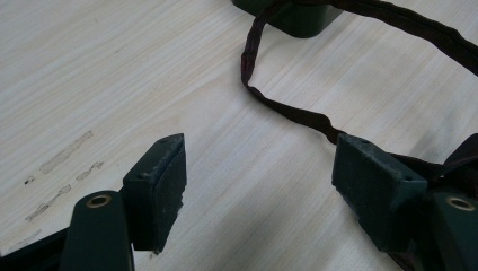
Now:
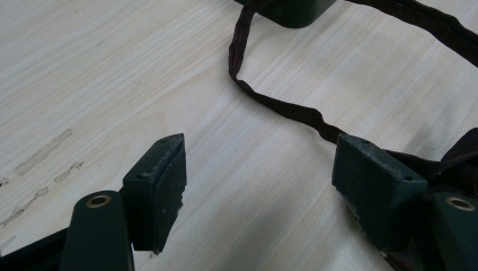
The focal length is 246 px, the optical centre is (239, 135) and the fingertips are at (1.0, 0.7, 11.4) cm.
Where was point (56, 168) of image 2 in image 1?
[78, 168]
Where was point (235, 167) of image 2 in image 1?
[246, 169]
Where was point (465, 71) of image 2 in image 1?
[466, 80]
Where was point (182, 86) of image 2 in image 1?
[196, 91]
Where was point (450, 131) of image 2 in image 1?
[453, 137]
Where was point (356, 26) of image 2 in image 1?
[362, 36]
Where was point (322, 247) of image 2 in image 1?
[330, 246]
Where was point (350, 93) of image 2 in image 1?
[356, 99]
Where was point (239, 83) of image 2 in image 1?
[251, 89]
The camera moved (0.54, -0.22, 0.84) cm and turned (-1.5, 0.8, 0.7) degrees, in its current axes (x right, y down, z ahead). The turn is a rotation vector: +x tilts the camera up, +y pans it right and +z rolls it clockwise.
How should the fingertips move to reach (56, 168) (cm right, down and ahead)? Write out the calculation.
Match in image 1: (78, 168)
Lens distortion: small
With the camera's turn undone = (78, 168) rotated by (1.5, -0.8, -0.7) degrees = (74, 164)
Parallax in x = 74 − 56 = 18 px
Pixels from centre = 74 − 239 = -165 px
Depth = (focal length × move right − pixels from centre × move ahead) ÷ parallax = (246 × 0.54 − (-165) × 0.84) ÷ 18 = (132.84 − (-138.6)) ÷ 18 = 271.44 ÷ 18 = 15.1 cm
Right of the camera = (x − centre x) × depth ÷ focal length = (56 − 239) × 15.1 ÷ 246 = -11.2 cm
Down from the camera = (y − centre y) × depth ÷ focal length = (168 − 135) × 15.1 ÷ 246 = 2.0 cm
From the fingertips = (right, down, depth) − fingertips = (-11.2, 2.0, 15.1) − (1.0, 0.7, 11.4) = (-12.2, 1.3, 3.7) cm
If I closed now, would that point be between the fingertips? no
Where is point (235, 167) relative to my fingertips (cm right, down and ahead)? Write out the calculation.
Match in image 1: (246, 169)
Lens distortion: small
With the camera's turn undone = (246, 169) rotated by (1.5, -0.8, -0.7) degrees = (243, 162)
Parallax in x = 243 − 235 = 8 px, too small to triangulate
Estimated depth ≈ 14.4 cm
Right of the camera = (x − centre x) × depth ÷ focal length = (235 − 239) × 14.4 ÷ 246 = -0.2 cm
Down from the camera = (y − centre y) × depth ÷ focal length = (167 − 135) × 14.4 ÷ 246 = 1.9 cm
From the fingertips = (right, down, depth) − fingertips = (-0.2, 1.9, 14.4) − (1.0, 0.7, 11.4) = (-1.2, 1.2, 3.0) cm
If I closed now, would that point be between the fingertips? no
